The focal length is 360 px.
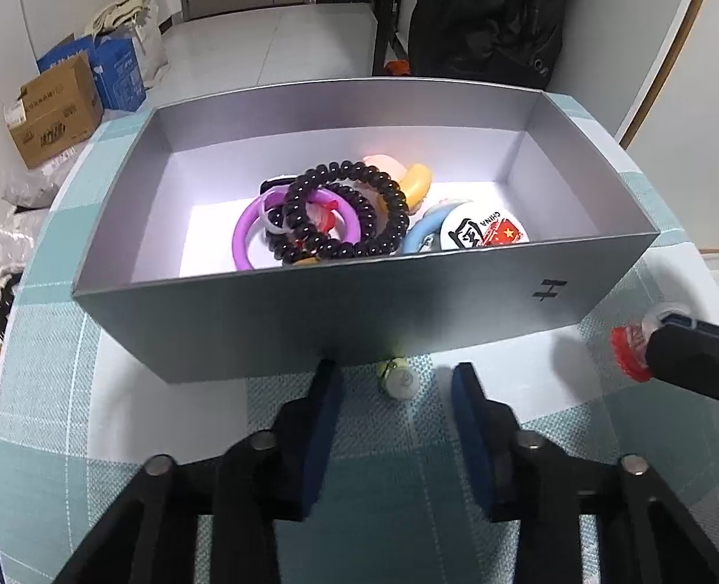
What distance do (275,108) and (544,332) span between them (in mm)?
149

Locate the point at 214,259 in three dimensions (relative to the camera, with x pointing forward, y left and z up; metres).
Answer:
(0.155, 0.067, 0.015)

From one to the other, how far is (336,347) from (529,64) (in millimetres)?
422

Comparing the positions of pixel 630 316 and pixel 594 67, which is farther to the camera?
pixel 594 67

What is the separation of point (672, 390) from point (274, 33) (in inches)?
74.83

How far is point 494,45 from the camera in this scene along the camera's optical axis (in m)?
0.342

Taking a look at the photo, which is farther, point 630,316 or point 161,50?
point 161,50

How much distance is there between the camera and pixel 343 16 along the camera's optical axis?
1.553 metres

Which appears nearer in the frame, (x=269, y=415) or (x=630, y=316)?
(x=269, y=415)

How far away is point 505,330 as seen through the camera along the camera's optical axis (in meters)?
0.127

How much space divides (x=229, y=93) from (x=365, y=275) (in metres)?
0.105

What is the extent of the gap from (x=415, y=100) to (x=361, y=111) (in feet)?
0.080

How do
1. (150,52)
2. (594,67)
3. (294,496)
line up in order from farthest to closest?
(150,52) > (594,67) > (294,496)

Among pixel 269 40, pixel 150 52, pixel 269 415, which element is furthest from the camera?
pixel 269 40

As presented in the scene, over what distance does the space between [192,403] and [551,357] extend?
14.3 centimetres

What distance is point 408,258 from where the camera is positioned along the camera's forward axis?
7.9 cm

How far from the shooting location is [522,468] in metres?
0.067

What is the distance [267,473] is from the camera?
2.85 inches

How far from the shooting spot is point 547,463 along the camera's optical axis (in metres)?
0.064

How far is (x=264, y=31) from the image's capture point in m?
1.404

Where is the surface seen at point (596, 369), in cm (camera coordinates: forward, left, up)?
(12.8, -10.2, -3.5)

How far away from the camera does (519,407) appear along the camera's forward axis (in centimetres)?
12.1

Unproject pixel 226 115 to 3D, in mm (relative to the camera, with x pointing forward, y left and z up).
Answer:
(133, 58, 74)
